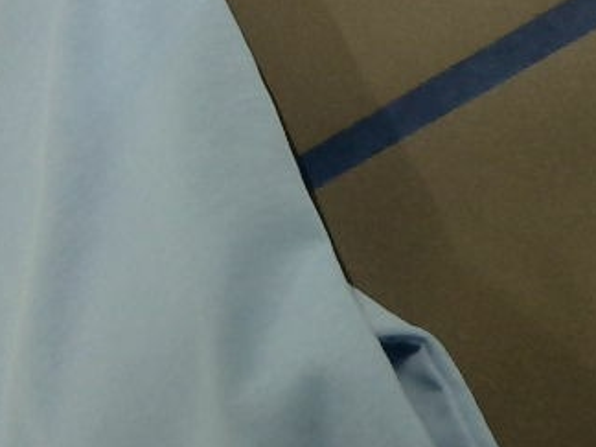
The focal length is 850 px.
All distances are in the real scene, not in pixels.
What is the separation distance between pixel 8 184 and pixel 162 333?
7.0cm

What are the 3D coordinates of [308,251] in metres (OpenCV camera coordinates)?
(0.002, 0.006, 0.201)

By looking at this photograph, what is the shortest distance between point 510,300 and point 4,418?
0.448ft

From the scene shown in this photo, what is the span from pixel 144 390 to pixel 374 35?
10.2 centimetres

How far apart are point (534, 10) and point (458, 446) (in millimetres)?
99

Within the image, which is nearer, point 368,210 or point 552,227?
point 552,227

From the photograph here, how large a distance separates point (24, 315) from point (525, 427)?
0.440 ft

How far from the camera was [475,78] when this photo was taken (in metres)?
0.193

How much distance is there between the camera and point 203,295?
0.207 meters

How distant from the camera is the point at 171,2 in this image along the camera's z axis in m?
0.227

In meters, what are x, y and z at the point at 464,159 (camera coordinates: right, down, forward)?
(0.038, -0.015, 0.191)

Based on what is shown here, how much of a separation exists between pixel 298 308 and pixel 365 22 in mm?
72

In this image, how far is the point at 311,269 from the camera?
0.653 ft

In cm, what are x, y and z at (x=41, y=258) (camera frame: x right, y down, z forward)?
(-6.7, 0.9, 23.6)

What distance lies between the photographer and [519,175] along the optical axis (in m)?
0.184

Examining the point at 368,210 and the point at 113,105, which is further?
the point at 113,105

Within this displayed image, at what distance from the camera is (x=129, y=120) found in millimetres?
229

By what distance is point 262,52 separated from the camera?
8.73 inches

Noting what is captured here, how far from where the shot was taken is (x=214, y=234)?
209mm

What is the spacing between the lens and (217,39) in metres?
0.217

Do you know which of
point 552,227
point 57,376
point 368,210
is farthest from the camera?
point 57,376

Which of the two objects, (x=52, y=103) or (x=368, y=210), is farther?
(x=52, y=103)

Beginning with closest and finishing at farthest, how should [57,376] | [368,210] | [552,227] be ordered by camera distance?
[552,227]
[368,210]
[57,376]
